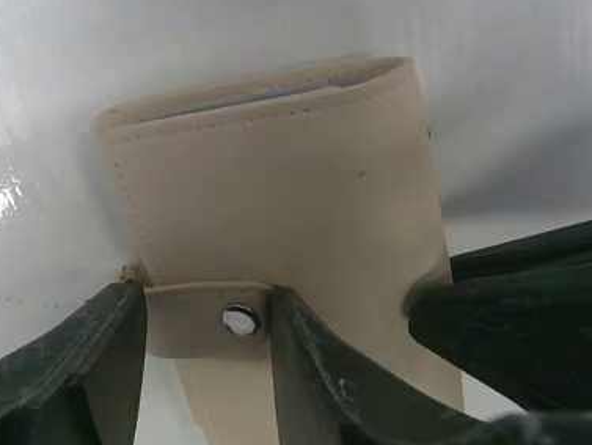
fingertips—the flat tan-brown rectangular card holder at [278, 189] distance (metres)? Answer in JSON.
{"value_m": 0.034}
